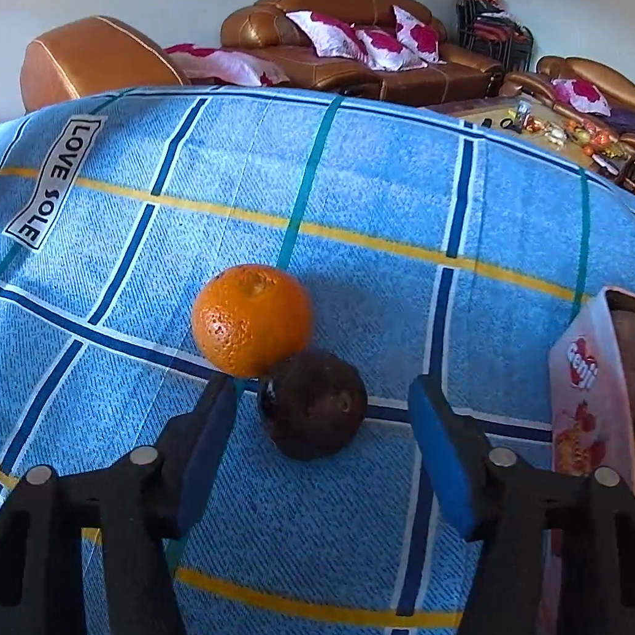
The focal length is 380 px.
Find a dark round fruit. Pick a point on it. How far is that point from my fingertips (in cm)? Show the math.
Where the fingertips would meet: pixel (322, 387), depth ≈ 12.9 cm
Dark round fruit: pixel (313, 397), depth ≈ 11.8 cm
Ahead = object depth − fingertip depth = 11.8 − 12.9 = -1.1 cm
Right of the fingertips ≈ -0.3 cm
Down from the fingertips ≈ 0.0 cm
Total distance = √(ahead² + right² + down²) = √((-1.1)² + (-0.3)² + 0.0²) = 1.1 cm
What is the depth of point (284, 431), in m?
0.115
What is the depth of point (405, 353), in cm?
15.9
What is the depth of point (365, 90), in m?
1.717
